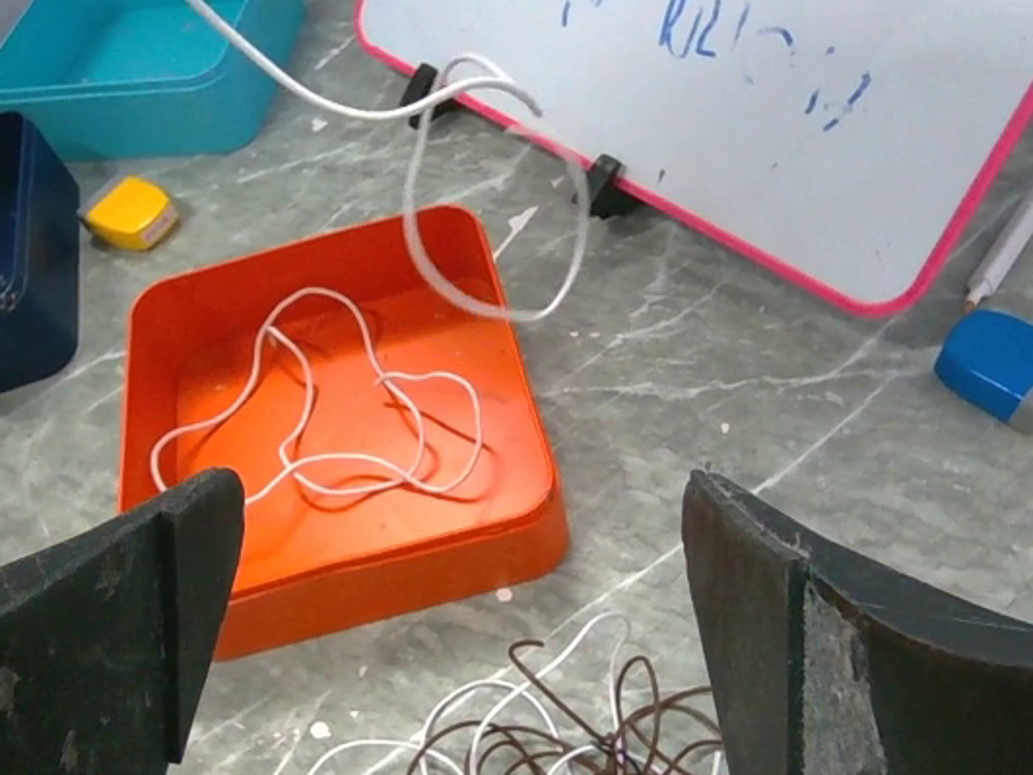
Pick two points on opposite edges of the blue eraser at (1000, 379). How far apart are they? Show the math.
Actual span: about 4.6 cm
Opposite edges: (985, 410), (1029, 323)
Apparent span = sqrt((1029 - 985)^2 + (410 - 323)^2) = 97 px
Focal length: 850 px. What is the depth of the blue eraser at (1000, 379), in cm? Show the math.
Distance from the camera = focal length * actual span / apparent span = 850 * 4.6 / 97 = 40.3 cm
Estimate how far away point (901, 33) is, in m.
0.355
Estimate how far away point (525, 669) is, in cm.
34.9
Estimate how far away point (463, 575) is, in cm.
35.5
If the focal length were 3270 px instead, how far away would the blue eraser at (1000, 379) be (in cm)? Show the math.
Distance from the camera = focal length * actual span / apparent span = 3270 * 4.6 / 97 = 155.1 cm
